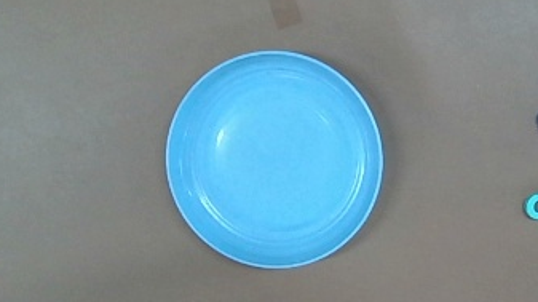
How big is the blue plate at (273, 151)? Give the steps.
True span ≈ 19.7 cm
Edges: (274, 51), (274, 267)
Span in the image = 267 − 51 = 216 px
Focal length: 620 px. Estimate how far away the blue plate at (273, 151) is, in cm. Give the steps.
Depth = focal length × true span ÷ span in the image = 620 × 19.7 ÷ 216 = 56.5 cm
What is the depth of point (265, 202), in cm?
58.2
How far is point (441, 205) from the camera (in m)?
0.586
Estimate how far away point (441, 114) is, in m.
0.575
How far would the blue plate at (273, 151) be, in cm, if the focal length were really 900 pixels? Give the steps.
Depth = focal length × true span ÷ span in the image = 900 × 19.7 ÷ 216 = 82.1 cm
